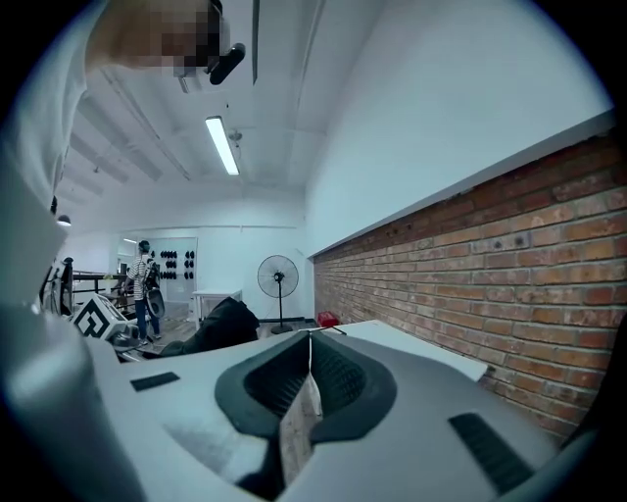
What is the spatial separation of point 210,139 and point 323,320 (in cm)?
340.8

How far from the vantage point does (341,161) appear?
1.320 metres

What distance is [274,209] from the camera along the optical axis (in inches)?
122.69

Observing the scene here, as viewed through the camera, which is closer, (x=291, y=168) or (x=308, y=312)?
(x=291, y=168)

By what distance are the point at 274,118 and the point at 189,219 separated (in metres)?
2.740

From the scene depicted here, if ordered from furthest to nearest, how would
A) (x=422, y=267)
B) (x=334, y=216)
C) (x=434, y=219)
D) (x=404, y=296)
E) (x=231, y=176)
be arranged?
(x=231, y=176)
(x=334, y=216)
(x=404, y=296)
(x=422, y=267)
(x=434, y=219)

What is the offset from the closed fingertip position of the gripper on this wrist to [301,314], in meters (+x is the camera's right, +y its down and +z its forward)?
(-0.244, 1.235, 2.901)

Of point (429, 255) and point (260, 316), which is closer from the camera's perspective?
point (429, 255)

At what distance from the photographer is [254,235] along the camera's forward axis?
2971 millimetres

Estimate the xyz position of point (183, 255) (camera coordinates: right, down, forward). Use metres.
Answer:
(-2.949, 0.042, 2.750)

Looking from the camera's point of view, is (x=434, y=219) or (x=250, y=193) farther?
(x=250, y=193)

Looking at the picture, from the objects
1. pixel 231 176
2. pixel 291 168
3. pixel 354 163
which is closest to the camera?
pixel 354 163

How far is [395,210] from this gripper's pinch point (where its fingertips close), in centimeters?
76.7

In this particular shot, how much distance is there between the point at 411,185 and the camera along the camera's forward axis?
0.566 metres

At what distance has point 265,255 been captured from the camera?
9.770ft

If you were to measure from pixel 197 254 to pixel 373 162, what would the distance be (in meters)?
3.468

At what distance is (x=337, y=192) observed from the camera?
144.9 cm

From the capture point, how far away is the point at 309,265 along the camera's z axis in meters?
3.092

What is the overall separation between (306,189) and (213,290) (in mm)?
2881

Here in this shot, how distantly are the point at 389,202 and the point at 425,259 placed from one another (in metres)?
0.353

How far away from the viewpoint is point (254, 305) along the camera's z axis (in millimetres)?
2816

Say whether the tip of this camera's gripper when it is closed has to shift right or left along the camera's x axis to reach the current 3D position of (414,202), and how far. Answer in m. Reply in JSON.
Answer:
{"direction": "right", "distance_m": 0.456}

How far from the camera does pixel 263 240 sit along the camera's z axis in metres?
2.999

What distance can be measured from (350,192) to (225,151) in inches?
75.54

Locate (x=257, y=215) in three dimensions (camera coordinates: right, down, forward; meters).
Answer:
(-1.203, -0.826, 3.025)

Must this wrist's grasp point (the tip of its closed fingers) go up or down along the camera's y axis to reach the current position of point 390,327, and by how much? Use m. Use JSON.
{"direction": "down", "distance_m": 0.418}

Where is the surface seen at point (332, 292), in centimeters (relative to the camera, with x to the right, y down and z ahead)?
(26.3, 52.7, 194.9)
